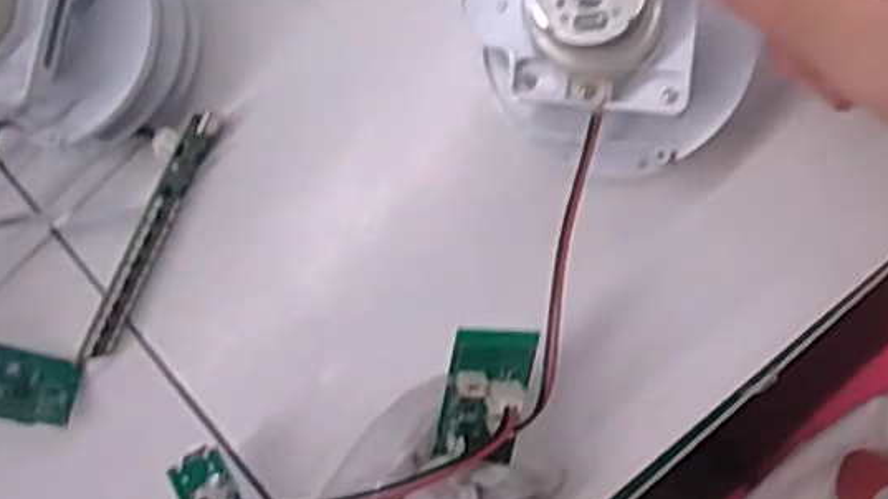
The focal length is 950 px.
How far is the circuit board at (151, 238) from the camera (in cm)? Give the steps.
Edge pixels: (212, 112), (88, 363)
True size ≈ 8.5 cm
Apparent size = √((212 − 88)² + (363 − 112)²) = 280 px
Distance from the camera = focal length × true size ÷ apparent size = 950 × 8.5 ÷ 280 = 28.8 cm
